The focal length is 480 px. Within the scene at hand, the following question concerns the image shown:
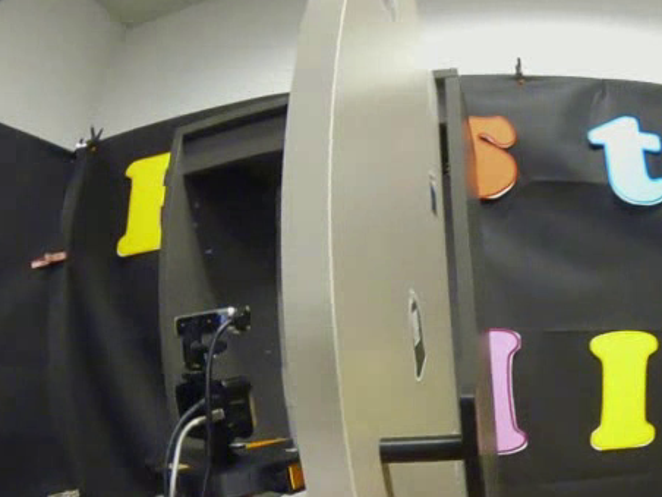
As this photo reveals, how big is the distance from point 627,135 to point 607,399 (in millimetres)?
704

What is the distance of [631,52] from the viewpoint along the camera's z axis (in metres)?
1.063

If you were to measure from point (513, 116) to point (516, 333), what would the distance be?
1.906 feet

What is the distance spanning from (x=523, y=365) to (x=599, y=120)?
68.7 cm

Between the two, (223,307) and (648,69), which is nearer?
(223,307)

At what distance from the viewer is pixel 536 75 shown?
1.079 metres

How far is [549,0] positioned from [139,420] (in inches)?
69.07

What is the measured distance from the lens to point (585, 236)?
892 millimetres

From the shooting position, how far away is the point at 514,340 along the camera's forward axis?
0.888m

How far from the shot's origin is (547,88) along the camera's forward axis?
1017mm

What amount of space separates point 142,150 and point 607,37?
1.361 metres

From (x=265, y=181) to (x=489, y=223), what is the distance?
482mm

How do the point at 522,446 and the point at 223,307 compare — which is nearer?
the point at 223,307

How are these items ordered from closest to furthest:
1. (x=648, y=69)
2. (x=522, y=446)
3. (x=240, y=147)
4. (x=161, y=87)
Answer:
(x=240, y=147), (x=522, y=446), (x=648, y=69), (x=161, y=87)

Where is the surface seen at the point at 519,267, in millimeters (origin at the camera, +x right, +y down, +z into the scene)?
(391, 39, 922)

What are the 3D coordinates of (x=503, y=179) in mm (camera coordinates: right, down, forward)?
(364, -182, 974)

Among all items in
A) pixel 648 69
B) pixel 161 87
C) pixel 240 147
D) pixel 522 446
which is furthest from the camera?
pixel 161 87

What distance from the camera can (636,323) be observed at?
81.0 centimetres

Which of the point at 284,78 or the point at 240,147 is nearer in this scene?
the point at 240,147

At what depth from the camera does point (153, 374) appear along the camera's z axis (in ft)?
3.381

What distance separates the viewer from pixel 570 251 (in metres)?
0.895

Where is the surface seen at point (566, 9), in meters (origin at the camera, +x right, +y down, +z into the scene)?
(0.619, -0.904, 1.172)

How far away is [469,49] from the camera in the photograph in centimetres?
118.3
